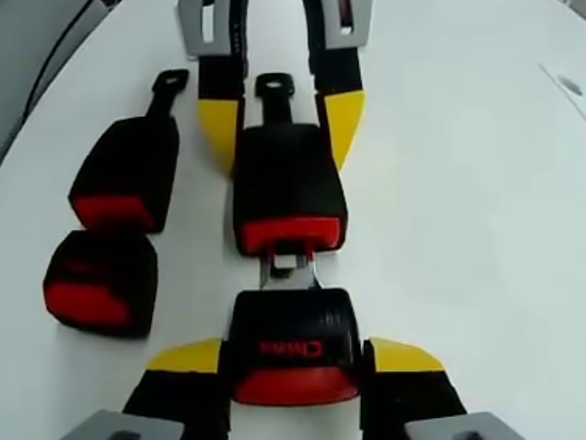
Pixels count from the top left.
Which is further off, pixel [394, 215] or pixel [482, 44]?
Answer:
Pixel [482, 44].
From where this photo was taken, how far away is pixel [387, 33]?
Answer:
12.0 inches.
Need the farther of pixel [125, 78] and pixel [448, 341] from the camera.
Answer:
Pixel [125, 78].
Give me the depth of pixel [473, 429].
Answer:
2.2 inches.
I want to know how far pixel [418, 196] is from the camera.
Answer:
7.6 inches.
